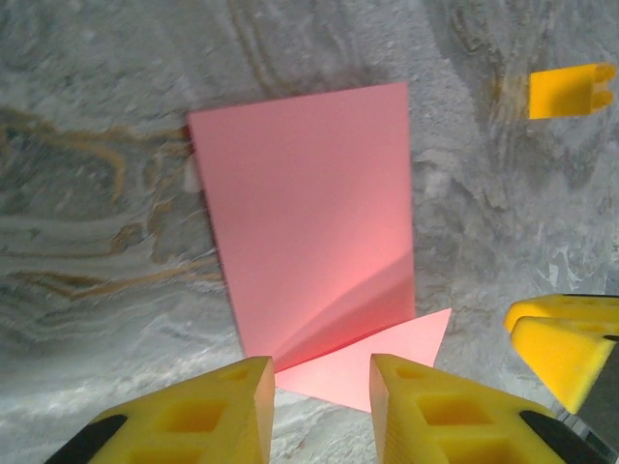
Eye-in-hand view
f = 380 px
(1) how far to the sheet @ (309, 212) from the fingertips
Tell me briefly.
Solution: About 2.8 in from the sheet @ (309, 212).
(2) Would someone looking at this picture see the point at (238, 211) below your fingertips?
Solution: No.
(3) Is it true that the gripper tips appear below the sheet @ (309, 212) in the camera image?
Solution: Yes.
